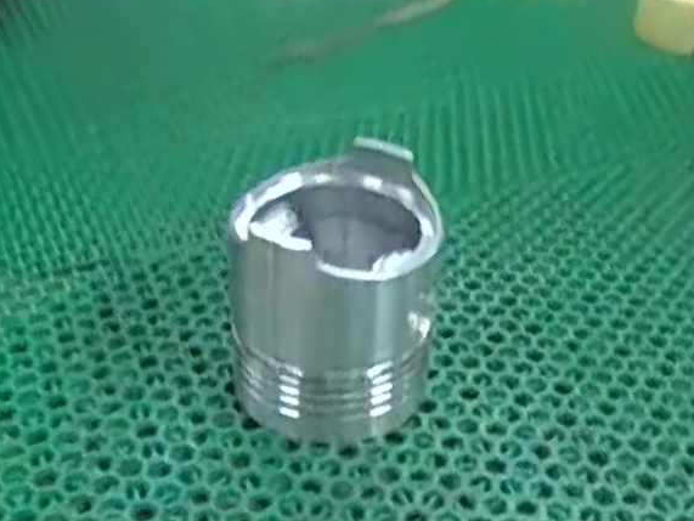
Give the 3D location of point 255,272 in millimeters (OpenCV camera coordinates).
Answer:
(-35, 5, 374)

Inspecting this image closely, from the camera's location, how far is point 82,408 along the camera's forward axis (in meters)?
0.410

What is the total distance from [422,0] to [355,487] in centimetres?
58.9

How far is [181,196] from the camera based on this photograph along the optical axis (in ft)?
1.820

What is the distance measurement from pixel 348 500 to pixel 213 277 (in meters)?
0.157

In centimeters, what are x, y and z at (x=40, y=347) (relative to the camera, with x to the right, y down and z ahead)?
(-13.8, 3.9, 44.2)

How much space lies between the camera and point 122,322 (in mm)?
460

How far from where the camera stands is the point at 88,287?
1.583 ft

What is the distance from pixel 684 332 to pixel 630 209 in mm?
115

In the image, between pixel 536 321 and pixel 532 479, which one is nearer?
pixel 532 479

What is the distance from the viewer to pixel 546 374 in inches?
17.32

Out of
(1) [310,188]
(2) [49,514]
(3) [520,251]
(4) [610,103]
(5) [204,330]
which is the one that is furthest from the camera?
(4) [610,103]

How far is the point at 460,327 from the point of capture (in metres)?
0.465

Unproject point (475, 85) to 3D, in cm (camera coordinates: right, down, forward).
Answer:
(9.3, -12.6, 69.1)

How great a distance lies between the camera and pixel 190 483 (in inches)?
14.99

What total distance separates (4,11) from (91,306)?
0.470 meters

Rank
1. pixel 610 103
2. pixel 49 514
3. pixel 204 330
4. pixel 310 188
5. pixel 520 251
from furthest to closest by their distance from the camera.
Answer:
1. pixel 610 103
2. pixel 520 251
3. pixel 204 330
4. pixel 310 188
5. pixel 49 514

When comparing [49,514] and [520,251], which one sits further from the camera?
[520,251]

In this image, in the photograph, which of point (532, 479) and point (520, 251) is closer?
point (532, 479)

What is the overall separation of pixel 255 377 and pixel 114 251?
0.138m

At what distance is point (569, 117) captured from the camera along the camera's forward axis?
0.655m

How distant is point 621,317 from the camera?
18.68 inches

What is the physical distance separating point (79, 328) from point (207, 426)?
9.0 centimetres
